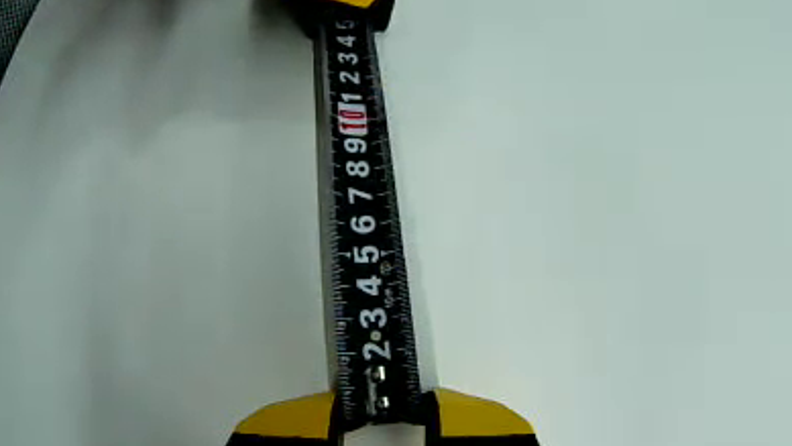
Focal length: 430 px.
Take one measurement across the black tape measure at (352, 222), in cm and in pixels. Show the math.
Actual span ≈ 2.2 cm
Edge pixels: (324, 226), (397, 218)
Span in pixels = √((397 − 324)² + (226 − 218)²) = 73 px
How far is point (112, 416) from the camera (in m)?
0.123
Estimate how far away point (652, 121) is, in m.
0.175
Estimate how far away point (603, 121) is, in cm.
17.4
